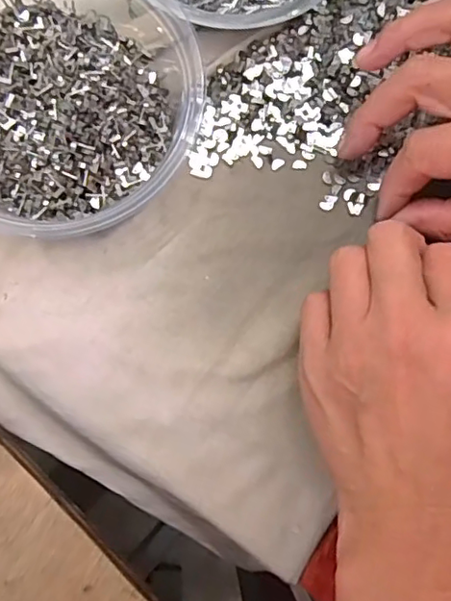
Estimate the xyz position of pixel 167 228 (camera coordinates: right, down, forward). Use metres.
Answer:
(-0.028, -0.035, 0.275)

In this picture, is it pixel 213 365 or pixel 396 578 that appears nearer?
pixel 396 578

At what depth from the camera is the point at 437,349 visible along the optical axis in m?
0.198

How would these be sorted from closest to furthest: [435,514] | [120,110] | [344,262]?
[435,514]
[344,262]
[120,110]

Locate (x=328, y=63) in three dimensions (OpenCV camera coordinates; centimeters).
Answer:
(5.1, -11.8, 28.1)

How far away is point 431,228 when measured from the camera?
0.845 feet

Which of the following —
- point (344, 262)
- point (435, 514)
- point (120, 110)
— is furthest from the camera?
point (120, 110)

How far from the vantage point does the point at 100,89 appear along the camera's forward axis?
251mm

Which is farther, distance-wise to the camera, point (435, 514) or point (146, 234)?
point (146, 234)

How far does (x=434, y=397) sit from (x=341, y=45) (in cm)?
17.8

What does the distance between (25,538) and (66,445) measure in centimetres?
6.5

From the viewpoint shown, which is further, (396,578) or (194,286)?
(194,286)

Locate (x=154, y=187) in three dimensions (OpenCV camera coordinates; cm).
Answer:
(-3.3, -5.2, 26.1)

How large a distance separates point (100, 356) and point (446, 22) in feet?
0.663

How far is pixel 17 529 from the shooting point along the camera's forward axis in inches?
9.16

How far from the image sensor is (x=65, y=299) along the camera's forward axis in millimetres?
269

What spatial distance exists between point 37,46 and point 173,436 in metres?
0.188

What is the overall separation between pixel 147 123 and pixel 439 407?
168 millimetres

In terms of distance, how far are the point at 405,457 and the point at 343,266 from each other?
0.070 metres

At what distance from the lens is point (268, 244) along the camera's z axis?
0.902 feet

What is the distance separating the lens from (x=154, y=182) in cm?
26.1

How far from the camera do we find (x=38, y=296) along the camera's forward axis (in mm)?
272

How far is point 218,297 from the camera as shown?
0.893 feet
